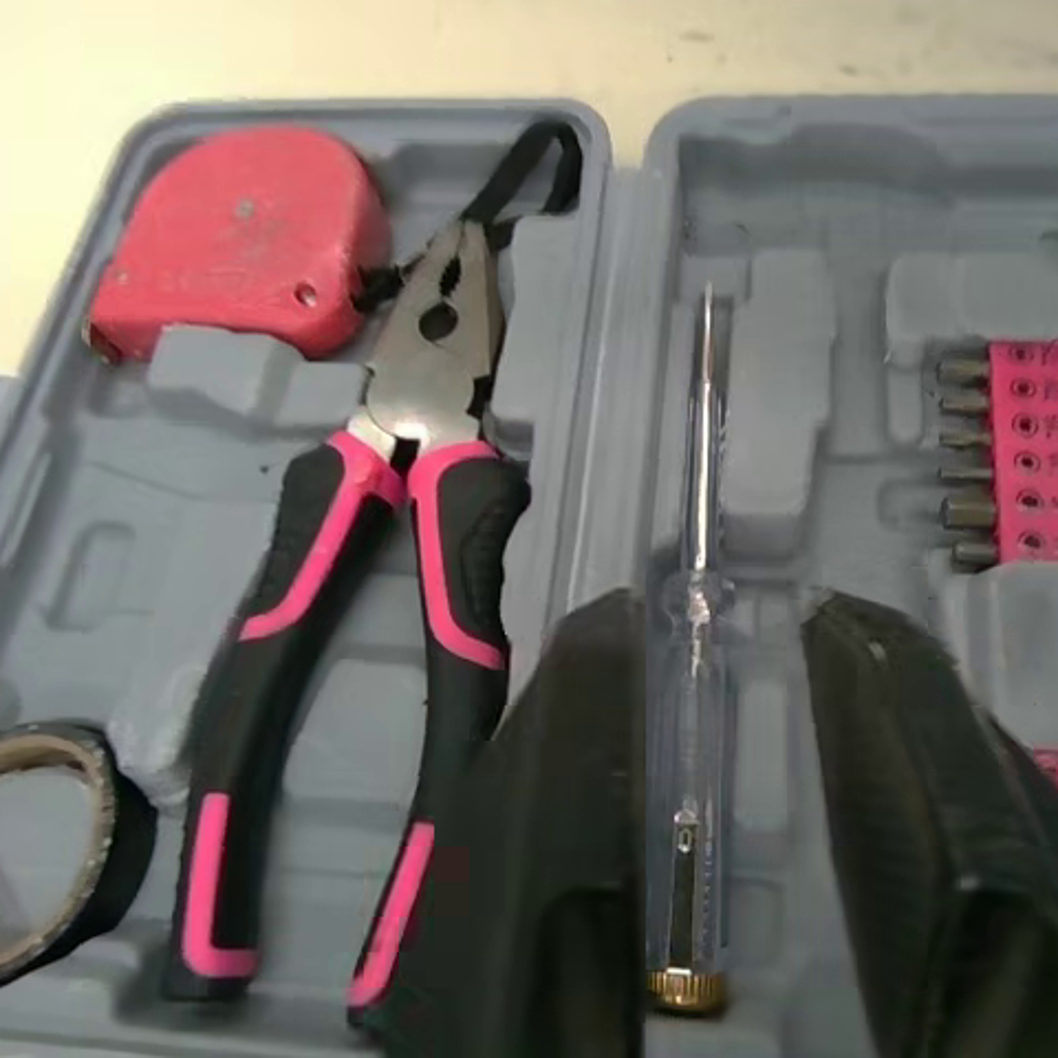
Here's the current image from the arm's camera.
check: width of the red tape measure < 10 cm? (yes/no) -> Yes
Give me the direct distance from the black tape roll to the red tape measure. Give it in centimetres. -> 12.9 cm
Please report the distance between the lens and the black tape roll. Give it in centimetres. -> 15.2 cm
